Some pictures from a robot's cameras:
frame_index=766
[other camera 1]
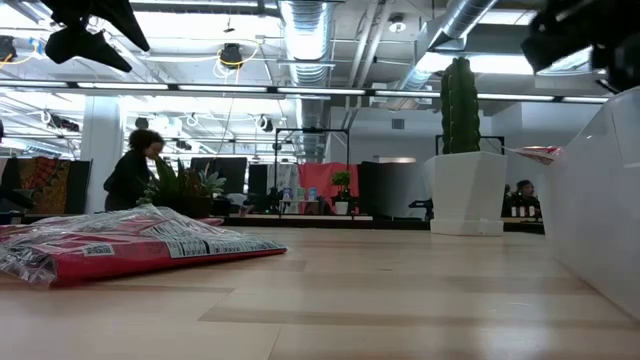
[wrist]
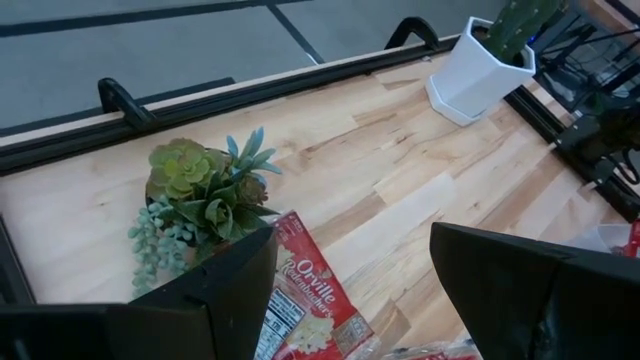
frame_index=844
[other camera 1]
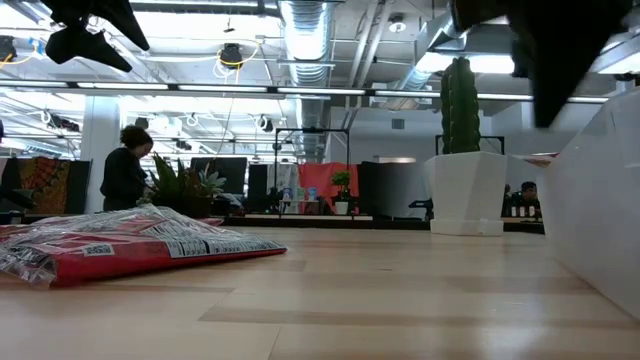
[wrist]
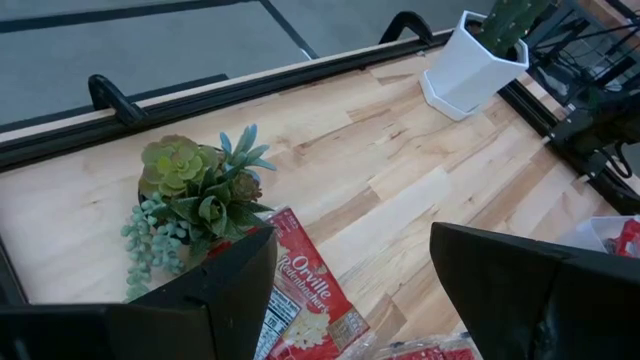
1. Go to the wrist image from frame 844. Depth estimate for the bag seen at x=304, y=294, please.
32.6 cm
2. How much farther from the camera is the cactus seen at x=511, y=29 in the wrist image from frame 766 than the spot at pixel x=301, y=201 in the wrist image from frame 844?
8.5 cm
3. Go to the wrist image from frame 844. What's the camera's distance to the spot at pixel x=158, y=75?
125.4 cm
